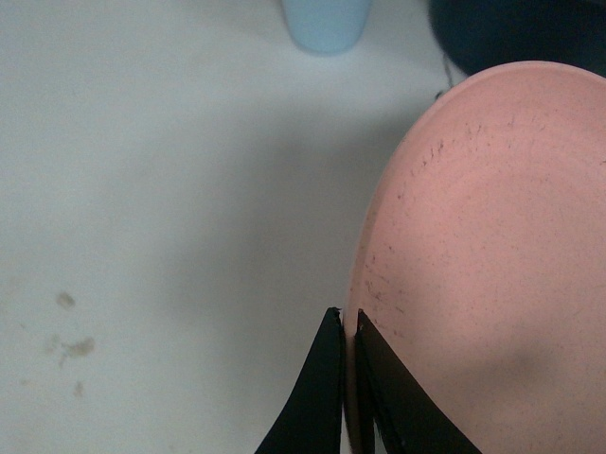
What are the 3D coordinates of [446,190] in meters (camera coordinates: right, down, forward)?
(0.054, -0.016, 0.142)

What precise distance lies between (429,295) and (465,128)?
6.6 centimetres

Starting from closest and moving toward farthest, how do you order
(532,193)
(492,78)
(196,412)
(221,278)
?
(492,78) < (532,193) < (196,412) < (221,278)

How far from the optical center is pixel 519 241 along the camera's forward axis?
0.497ft

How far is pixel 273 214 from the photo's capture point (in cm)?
23.8

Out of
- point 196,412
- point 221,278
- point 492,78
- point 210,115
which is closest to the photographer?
point 492,78

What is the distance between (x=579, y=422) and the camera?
0.142m

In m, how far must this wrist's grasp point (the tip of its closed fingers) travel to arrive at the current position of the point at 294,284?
0.120

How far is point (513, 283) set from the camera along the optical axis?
5.74 inches

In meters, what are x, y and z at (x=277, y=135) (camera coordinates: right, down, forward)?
(-0.017, -0.066, 0.258)

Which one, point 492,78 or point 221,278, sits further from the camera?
point 221,278

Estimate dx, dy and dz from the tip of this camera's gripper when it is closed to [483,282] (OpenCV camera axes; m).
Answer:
(0.059, -0.003, 0.039)

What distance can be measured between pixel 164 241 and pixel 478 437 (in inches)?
7.45

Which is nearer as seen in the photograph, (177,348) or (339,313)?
(339,313)

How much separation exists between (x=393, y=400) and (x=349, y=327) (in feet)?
0.075

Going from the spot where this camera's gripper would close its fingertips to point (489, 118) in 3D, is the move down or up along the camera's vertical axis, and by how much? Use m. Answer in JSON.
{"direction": "up", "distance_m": 0.066}

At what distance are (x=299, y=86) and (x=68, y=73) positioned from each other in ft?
0.566

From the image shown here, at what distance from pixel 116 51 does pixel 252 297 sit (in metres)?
0.219

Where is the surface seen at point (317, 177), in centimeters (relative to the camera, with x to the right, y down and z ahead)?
(1.0, -3.6, 24.7)

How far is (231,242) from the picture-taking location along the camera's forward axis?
23.1 centimetres

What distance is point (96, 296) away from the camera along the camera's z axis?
0.716ft

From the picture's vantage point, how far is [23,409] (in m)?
0.195

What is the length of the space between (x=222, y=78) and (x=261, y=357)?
0.198 metres

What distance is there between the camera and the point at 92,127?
26.1 cm

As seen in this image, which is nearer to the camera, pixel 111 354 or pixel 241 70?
pixel 111 354

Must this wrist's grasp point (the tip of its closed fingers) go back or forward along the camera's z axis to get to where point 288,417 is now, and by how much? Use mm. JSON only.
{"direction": "back", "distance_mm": 37}

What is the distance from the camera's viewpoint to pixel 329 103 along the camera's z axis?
26.8cm
